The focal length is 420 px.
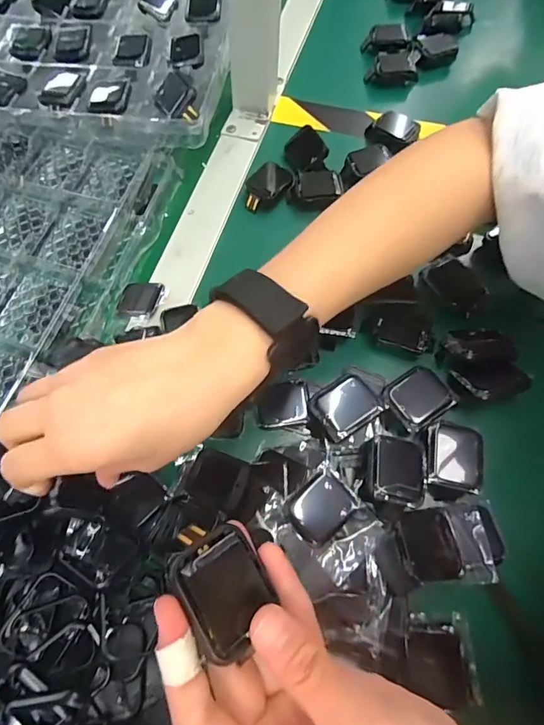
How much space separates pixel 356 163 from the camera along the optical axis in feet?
1.266

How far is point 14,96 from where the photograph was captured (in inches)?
14.50

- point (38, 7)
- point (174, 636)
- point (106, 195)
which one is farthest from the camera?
point (38, 7)

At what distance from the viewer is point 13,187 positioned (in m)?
0.367

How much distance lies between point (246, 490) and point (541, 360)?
0.860 ft

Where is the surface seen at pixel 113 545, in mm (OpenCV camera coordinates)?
(-102, 116, 261)

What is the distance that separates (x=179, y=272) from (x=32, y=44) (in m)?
0.289

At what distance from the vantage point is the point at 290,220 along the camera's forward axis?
0.387m

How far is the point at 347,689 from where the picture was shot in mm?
152

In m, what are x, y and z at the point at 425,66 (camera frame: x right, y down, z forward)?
(0.162, -0.318, 0.464)

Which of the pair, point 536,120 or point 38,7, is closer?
point 536,120

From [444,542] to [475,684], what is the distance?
0.079m

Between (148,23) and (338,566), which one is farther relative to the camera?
(148,23)

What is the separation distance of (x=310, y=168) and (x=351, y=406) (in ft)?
0.763

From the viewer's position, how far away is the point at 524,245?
0.257 metres

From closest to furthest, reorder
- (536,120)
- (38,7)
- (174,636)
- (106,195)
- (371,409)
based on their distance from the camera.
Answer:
(174,636), (536,120), (371,409), (106,195), (38,7)

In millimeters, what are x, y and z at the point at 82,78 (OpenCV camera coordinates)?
(-180, -266, 380)

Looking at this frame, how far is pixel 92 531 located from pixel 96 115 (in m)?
0.345

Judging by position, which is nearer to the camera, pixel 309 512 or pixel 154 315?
pixel 309 512

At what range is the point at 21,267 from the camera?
0.333 meters

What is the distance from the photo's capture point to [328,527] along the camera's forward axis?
0.263 metres

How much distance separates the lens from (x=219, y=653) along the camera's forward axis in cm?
15.4

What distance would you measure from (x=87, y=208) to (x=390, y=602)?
0.376 m
